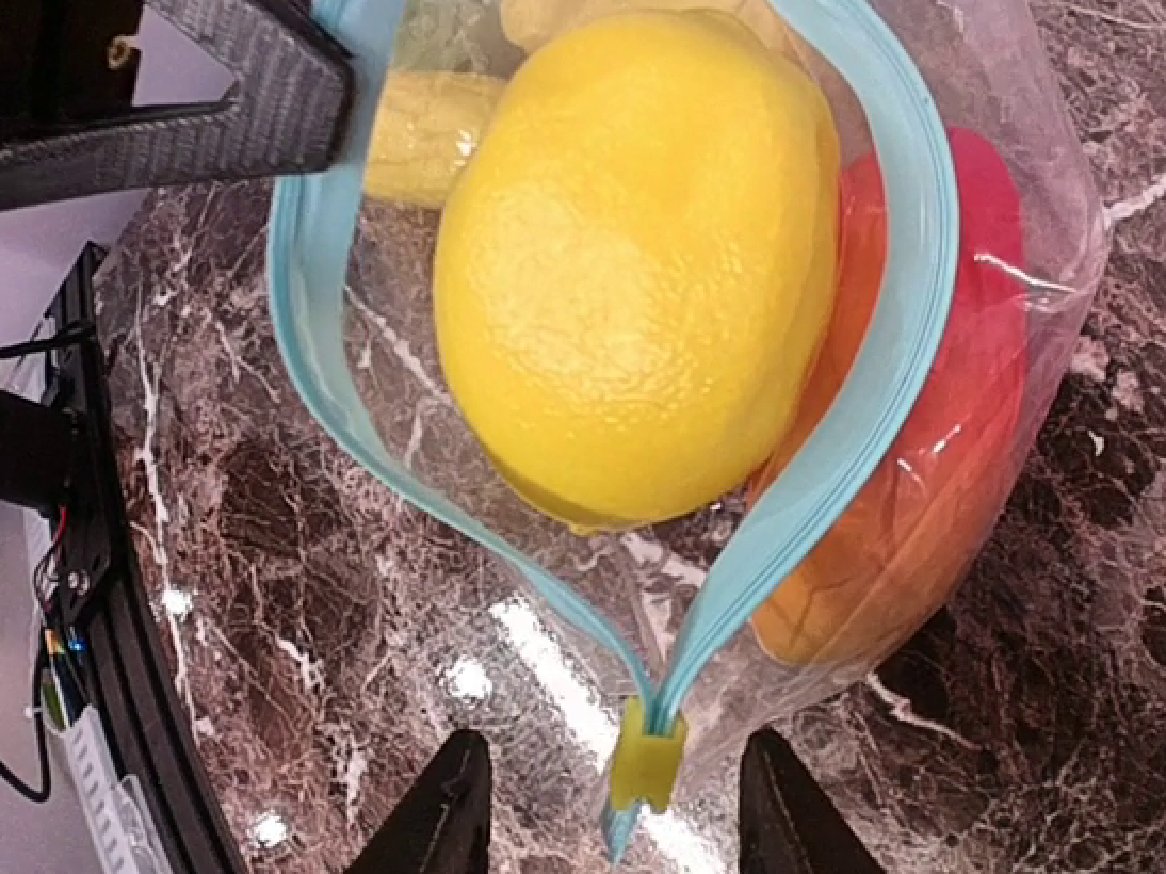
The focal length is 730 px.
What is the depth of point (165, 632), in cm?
28.2
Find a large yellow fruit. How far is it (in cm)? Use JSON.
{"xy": [636, 265], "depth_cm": 8.7}
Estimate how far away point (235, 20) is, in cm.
7.5
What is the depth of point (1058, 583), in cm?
14.6
